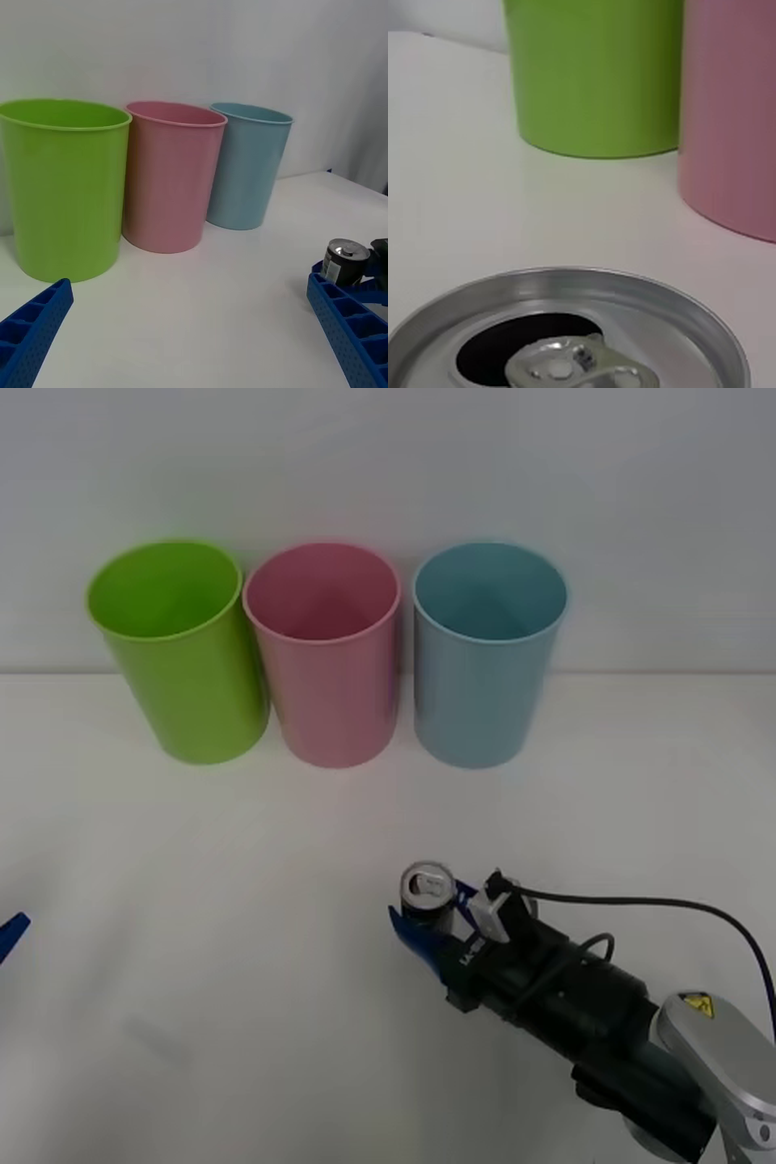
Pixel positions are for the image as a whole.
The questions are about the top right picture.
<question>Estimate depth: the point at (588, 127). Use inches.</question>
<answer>Around 16.0 inches</answer>
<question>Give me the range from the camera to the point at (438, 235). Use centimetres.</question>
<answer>Around 32.9 centimetres</answer>
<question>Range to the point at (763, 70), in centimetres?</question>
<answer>Around 28.0 centimetres</answer>
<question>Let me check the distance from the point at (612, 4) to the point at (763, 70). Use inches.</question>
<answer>Around 4.8 inches</answer>
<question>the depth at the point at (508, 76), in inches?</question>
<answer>Around 24.4 inches</answer>
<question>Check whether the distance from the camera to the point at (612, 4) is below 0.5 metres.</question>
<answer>Yes</answer>
